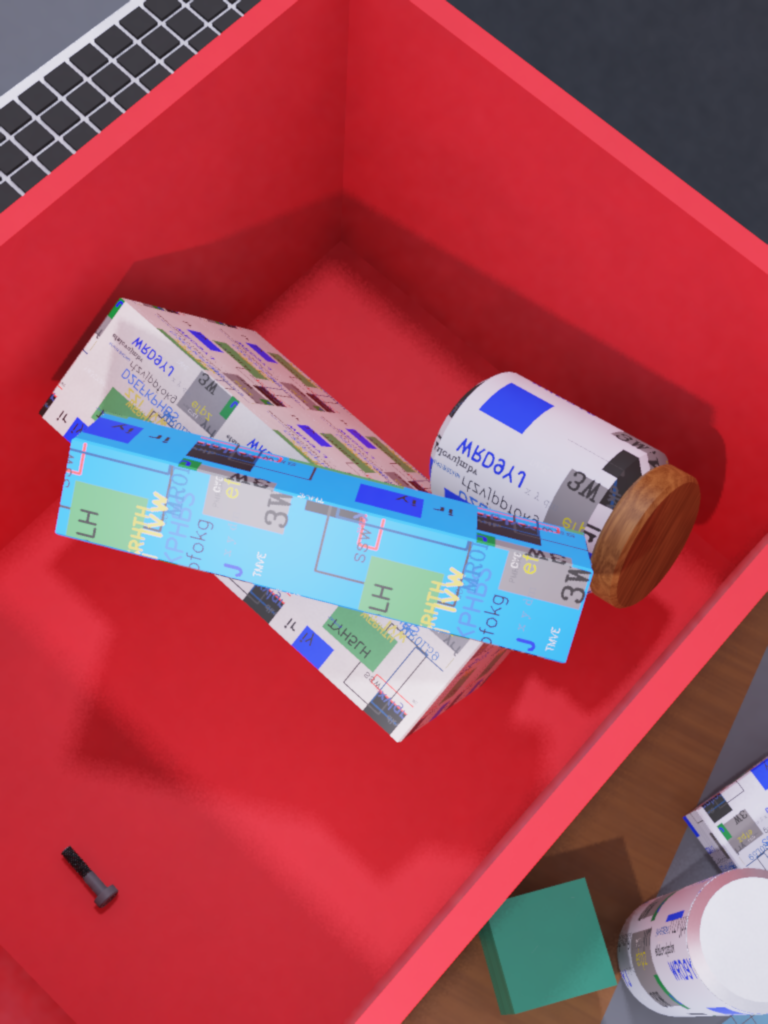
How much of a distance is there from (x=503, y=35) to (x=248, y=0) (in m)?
0.75

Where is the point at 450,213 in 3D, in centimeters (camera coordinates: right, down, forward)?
(3.2, -14.3, 65.5)

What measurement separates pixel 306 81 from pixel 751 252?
21.4 centimetres

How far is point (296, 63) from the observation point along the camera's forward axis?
1.924ft

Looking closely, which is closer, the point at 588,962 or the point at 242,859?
the point at 588,962

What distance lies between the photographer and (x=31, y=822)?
0.64 m

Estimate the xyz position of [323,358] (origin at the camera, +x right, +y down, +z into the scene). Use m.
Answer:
(-0.033, -0.083, 0.738)

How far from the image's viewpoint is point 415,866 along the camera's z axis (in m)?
0.65

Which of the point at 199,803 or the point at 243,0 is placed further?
the point at 243,0

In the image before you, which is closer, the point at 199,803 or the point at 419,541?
the point at 419,541

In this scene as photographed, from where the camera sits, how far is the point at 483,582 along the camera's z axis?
1.633ft

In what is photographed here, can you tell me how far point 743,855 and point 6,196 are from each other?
0.51 m

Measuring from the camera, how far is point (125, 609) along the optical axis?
68.3cm

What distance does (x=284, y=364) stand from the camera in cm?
68.4

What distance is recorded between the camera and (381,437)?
2.372ft

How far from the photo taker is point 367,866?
0.65 metres

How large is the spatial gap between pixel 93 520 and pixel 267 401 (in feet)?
0.38
